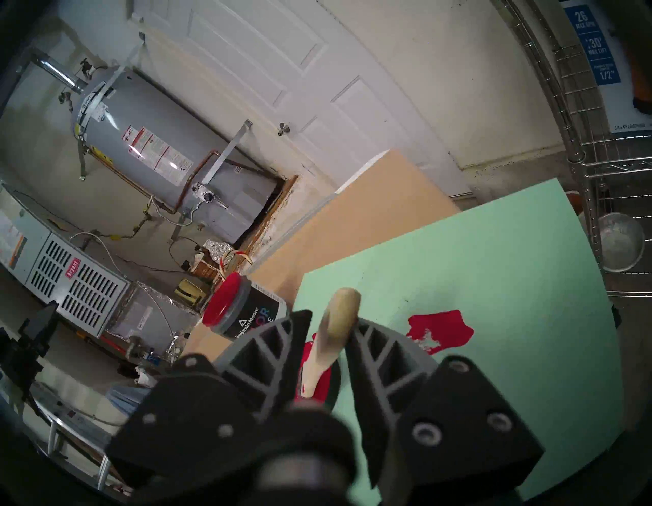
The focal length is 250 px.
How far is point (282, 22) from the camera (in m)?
0.854
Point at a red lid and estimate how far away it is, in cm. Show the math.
Location: (225, 294)
Opposite edges: (206, 325), (237, 273)
Size in pixels = √((237 − 206)² + (325 − 273)²) = 61 px
Real size ≈ 6.6 cm
Depth = focal length × real size ÷ size in pixels = 250 × 6.6 ÷ 61 = 27.0 cm
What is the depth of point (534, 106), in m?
0.643
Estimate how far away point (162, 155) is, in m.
1.435
